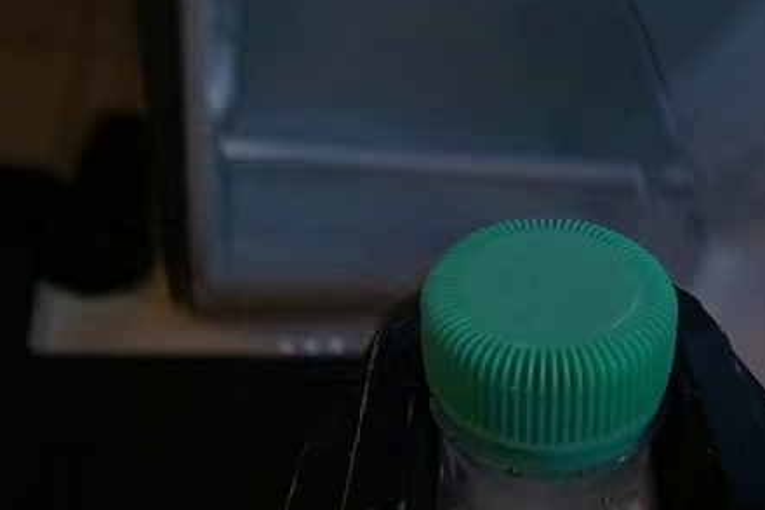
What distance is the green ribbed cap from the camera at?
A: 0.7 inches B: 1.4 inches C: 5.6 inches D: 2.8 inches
D
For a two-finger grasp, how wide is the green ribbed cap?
1.0 inches
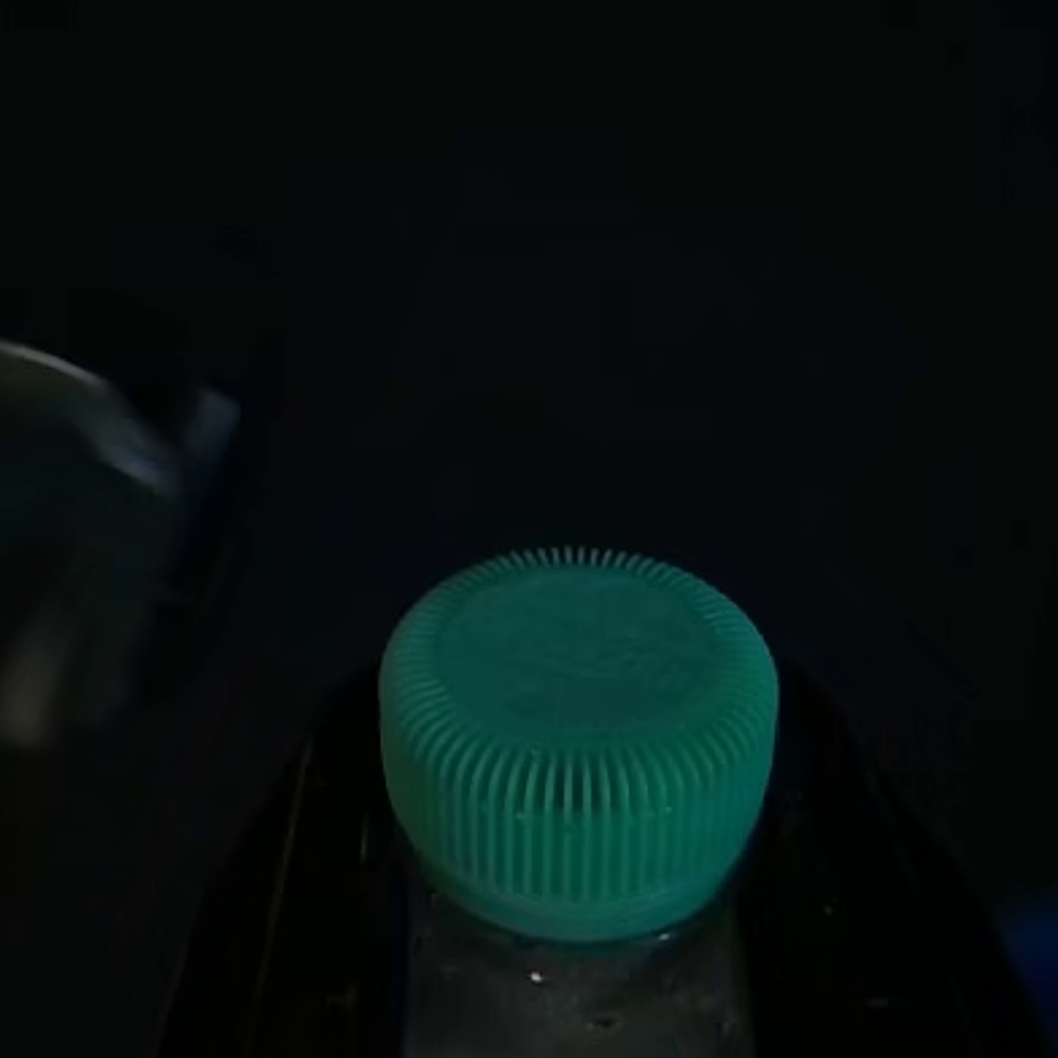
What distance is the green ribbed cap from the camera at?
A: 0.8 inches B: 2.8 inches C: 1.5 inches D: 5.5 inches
B
